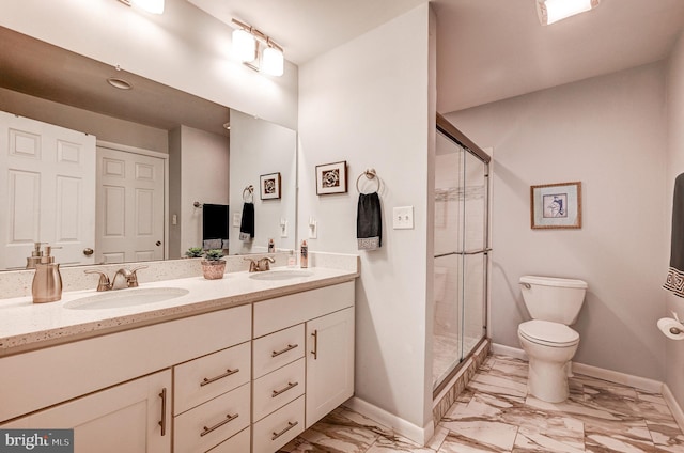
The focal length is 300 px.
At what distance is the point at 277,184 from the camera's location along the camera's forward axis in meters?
2.20

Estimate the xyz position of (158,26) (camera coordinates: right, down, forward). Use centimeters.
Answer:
(-96, -105, 156)

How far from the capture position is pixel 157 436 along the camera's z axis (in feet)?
3.34

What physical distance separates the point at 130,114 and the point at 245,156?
0.66 metres

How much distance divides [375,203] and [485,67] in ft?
4.75

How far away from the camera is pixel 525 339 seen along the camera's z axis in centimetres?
207

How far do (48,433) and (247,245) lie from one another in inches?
51.2

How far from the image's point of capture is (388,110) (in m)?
1.79

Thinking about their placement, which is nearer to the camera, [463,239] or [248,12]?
[248,12]

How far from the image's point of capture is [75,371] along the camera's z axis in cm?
86

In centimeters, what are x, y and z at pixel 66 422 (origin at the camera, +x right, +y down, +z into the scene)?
(-78, 55, 84)

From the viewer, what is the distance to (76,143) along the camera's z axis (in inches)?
53.5

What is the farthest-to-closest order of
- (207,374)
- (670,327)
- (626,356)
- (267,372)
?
(626,356) > (670,327) > (267,372) > (207,374)

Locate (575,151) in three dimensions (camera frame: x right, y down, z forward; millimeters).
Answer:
(1924, -621, 2463)

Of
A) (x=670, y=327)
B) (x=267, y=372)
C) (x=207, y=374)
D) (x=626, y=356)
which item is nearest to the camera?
(x=207, y=374)

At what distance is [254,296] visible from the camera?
4.31 ft

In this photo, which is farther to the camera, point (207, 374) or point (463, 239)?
point (463, 239)

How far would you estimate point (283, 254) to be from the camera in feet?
7.25

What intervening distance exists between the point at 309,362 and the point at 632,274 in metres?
2.46

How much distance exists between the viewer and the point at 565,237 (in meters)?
2.49

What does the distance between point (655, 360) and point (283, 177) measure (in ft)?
9.88

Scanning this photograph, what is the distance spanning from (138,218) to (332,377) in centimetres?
137

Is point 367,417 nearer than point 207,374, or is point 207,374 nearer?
point 207,374
